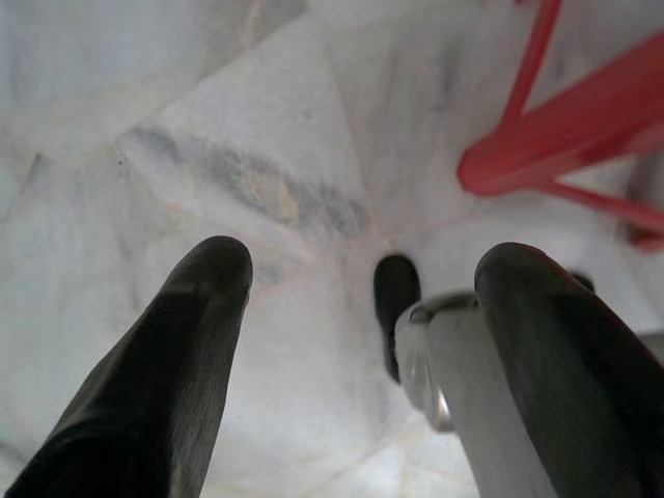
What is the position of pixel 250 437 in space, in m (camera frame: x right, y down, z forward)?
(-0.136, 0.300, 0.661)

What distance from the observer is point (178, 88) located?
64.6 centimetres

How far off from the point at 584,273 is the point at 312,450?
1.661 feet

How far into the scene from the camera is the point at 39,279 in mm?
664

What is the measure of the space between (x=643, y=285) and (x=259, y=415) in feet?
2.076

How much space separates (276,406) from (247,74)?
51.7cm

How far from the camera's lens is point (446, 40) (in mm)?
636

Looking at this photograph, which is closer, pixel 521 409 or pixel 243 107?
pixel 521 409

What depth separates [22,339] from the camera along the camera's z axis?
0.667m

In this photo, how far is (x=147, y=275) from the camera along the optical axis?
658mm

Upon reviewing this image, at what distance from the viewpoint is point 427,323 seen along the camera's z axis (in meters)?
0.325

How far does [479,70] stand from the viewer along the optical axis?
2.088 ft

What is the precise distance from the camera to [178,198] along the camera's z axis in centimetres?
65.2

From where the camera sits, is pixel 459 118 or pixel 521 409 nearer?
pixel 521 409

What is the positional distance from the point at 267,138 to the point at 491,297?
23.44 inches

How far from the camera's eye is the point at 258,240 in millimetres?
651

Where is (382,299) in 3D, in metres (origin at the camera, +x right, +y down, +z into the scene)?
(0.069, 0.078, 0.630)

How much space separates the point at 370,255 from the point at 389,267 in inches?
1.34

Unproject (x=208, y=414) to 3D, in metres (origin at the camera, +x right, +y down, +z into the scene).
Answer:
(-0.022, 0.029, 0.072)

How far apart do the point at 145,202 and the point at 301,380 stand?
369 mm
